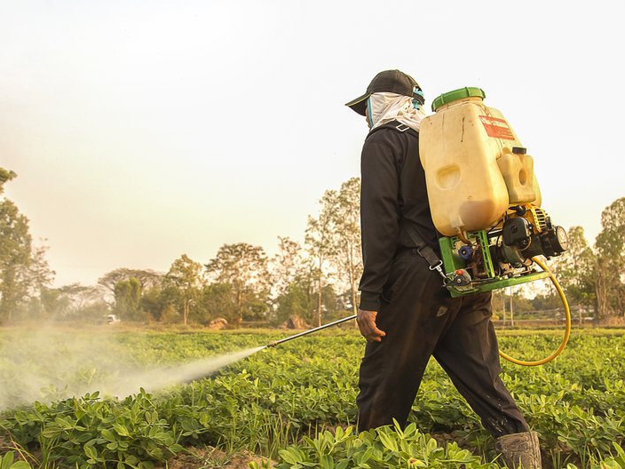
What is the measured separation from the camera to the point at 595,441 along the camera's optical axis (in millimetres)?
2733

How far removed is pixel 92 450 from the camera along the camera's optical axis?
2498mm

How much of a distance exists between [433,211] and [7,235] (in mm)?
14640

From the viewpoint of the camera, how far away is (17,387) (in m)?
4.20

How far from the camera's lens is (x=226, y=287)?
119 feet

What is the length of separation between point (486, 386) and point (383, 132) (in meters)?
1.37

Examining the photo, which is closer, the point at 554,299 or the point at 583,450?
the point at 583,450

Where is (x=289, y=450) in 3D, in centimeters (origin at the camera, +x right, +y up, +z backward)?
(-8, -78, -190)

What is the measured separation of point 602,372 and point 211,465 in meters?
4.53

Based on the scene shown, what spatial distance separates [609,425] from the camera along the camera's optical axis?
9.19 feet

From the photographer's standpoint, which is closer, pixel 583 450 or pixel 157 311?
pixel 583 450

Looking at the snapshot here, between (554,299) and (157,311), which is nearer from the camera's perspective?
(157,311)

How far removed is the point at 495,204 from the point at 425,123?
1.76ft

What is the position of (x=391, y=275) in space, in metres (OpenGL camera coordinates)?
(0.40, -0.21, -2.64)

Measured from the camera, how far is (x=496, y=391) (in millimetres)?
2540

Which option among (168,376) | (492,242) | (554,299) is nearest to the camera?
(492,242)

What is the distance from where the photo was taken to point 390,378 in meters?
2.56

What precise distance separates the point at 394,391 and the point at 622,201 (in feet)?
154

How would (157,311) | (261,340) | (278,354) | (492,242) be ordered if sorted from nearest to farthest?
1. (492,242)
2. (278,354)
3. (261,340)
4. (157,311)

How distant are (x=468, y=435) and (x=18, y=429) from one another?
104 inches

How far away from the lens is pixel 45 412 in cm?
303

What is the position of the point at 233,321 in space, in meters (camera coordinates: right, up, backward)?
(-5.45, -5.94, -35.84)

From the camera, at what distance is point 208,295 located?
3581 centimetres
